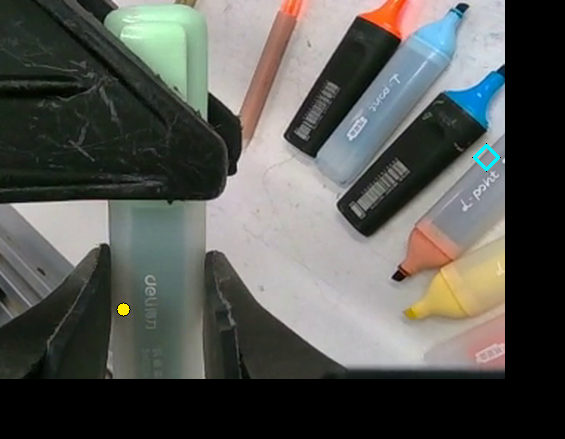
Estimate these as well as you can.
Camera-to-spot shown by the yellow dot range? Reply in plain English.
In this image, the depth of the spot shown by the yellow dot is roughly 0.139 m.

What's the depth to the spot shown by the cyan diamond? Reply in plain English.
The picture puts the spot shown by the cyan diamond at a depth of 0.267 m.

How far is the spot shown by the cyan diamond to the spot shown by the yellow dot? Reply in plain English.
Taking depth into account, the spot shown by the cyan diamond and the spot shown by the yellow dot are 0.190 m apart.

